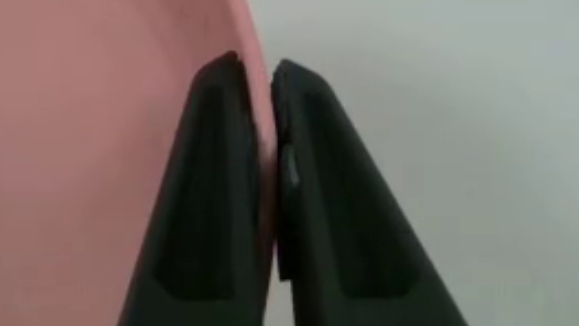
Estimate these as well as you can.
Roughly how far is pixel [340, 216] from pixel [443, 146] in the actual scene?
[A] 7.2 inches
[B] 3.5 inches
[C] 10.3 inches
[D] 5.0 inches
A
Tell me the distance from the viewpoint to pixel [437, 201].
[A] 34.1 inches
[B] 62.4 inches
[C] 10.2 inches
[D] 18.6 inches
C
Pixel [443, 146] nearer to the lens than pixel [119, 269]?
[A] No
[B] Yes
A
I need to know if pixel [7, 258] is closer than 10 inches to the camera.
[A] No
[B] Yes
B
What is the distance between the camera and pixel [199, 216]?
[A] 0.4 inches
[B] 3.6 inches
[C] 0.9 inches
[D] 1.8 inches
B
depth of pixel [353, 166]
[A] 3.9 inches
[B] 6.8 inches
A
7 inches: is pixel [340, 216] farther than that from the camera?
[A] No
[B] Yes
A
